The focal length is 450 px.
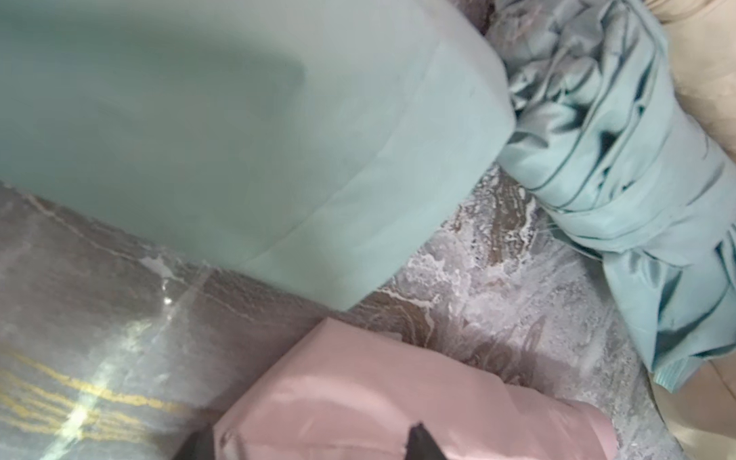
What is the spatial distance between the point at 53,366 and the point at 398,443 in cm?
8.5

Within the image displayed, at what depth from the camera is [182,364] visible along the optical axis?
4.75 inches

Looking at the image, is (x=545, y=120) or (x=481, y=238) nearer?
(x=545, y=120)

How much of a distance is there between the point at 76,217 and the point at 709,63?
0.175 meters

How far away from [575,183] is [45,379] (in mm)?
142

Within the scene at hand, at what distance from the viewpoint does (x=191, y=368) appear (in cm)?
12.3

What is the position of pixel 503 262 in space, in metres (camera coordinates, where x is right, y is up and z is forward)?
(0.050, -0.011, 0.183)

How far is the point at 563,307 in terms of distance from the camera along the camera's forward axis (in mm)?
218

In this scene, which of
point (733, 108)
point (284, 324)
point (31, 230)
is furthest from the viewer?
point (733, 108)

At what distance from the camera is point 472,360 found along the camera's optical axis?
0.194 m

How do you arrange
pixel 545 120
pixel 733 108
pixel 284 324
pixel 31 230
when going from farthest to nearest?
pixel 733 108 > pixel 284 324 > pixel 545 120 > pixel 31 230

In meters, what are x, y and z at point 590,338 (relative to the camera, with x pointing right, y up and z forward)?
(0.105, -0.048, 0.242)

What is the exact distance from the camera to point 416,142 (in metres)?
0.084

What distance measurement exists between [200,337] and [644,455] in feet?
1.101

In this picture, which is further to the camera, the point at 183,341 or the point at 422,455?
the point at 183,341

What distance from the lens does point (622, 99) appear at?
0.114 metres

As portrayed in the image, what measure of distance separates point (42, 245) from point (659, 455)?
0.405 m

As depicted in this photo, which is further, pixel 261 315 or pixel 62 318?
pixel 261 315

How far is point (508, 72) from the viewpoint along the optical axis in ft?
0.395

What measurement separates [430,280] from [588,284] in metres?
0.097

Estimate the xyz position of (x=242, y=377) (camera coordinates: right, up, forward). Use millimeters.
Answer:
(-37, -40, 133)

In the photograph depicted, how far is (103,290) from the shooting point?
0.335 ft

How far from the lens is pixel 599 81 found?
0.110 metres
